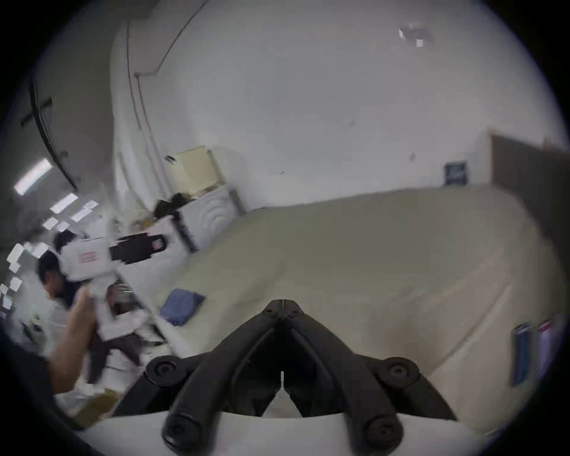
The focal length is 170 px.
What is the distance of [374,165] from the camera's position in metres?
0.954

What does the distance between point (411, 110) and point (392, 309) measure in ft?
3.486

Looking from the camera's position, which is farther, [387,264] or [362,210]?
[362,210]

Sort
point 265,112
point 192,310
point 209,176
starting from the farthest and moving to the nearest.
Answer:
1. point 209,176
2. point 265,112
3. point 192,310

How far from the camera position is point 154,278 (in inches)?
37.65

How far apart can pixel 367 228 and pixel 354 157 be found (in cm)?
57.2

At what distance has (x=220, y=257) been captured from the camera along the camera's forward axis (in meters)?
0.944

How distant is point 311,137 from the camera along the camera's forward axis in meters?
1.070

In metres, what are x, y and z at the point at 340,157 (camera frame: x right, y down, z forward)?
(0.375, -0.483, 1.046)

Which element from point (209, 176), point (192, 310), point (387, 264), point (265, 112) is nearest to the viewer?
point (387, 264)

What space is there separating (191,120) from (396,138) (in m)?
2.056

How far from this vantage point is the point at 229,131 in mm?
1367

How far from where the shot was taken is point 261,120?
1170 mm

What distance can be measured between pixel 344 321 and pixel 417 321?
0.182 meters

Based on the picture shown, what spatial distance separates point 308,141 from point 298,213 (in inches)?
20.59

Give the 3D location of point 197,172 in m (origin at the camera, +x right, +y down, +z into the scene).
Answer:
(-0.861, -0.550, 1.466)

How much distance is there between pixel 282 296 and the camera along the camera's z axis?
1.678ft

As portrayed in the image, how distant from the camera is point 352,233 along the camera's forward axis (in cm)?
69.7

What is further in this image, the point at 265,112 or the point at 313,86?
the point at 265,112

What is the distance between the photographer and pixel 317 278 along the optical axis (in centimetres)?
53.1

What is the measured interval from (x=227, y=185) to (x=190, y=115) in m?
1.021

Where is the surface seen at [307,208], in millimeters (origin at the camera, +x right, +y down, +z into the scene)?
(163, -146, 1205)

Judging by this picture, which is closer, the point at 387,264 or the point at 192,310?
the point at 387,264
